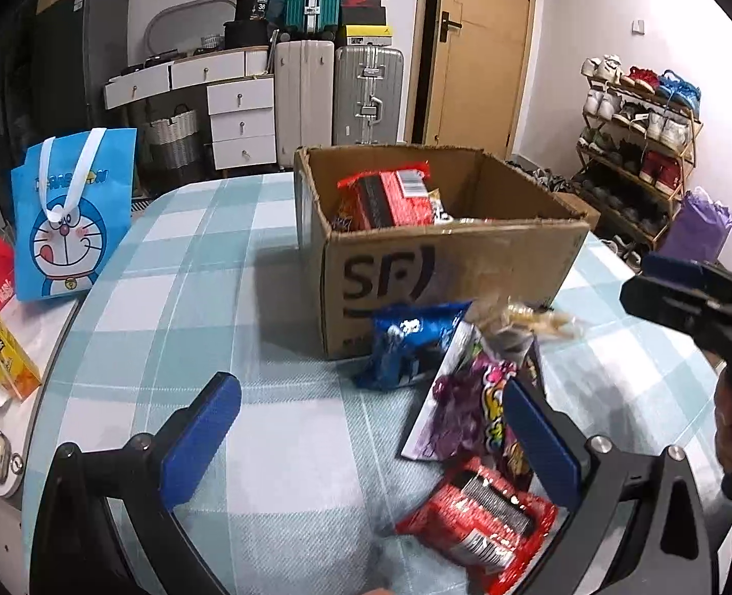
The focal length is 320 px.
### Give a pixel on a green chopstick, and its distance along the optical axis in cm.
This image doesn't seem to have a green chopstick in it.

### Give me the range from the camera to the red snack packet at (478,522). Give it in cm.
11.4 cm

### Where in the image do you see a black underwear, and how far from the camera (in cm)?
I don't see any black underwear in this image.

